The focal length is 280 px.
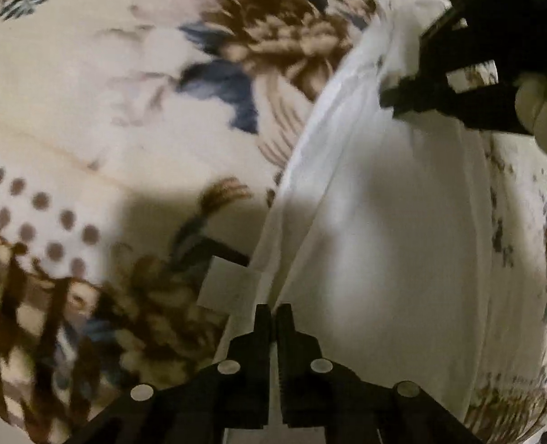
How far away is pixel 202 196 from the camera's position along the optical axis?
14.7 cm

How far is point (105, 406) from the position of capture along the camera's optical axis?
0.106 meters

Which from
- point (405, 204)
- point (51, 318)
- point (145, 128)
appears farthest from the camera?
point (405, 204)

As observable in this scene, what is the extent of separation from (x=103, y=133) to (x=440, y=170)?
0.789ft

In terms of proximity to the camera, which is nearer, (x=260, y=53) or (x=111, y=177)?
(x=111, y=177)

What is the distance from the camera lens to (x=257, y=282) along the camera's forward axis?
0.463 ft

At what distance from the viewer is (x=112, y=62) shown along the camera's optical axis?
14.1cm

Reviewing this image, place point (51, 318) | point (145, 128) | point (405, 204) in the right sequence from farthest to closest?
point (405, 204) > point (145, 128) > point (51, 318)

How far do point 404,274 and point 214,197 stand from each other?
4.96 inches

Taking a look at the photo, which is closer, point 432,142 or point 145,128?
point 145,128

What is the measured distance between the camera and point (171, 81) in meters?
0.154

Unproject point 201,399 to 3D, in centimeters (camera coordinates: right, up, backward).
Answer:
(-1.9, -4.6, -6.0)

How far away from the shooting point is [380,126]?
0.181m

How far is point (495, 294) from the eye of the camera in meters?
0.225

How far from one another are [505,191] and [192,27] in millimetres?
393

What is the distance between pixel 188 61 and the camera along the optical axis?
16.0 centimetres

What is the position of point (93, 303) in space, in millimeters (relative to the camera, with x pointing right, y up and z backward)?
(-92, -40, -117)

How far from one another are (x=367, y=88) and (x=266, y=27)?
96mm

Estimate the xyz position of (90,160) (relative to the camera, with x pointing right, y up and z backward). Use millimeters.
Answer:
(-101, 36, -129)

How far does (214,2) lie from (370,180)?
0.194 metres

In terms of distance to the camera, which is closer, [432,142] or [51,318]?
[51,318]

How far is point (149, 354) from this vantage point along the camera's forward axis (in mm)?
122

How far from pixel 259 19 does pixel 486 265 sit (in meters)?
0.295
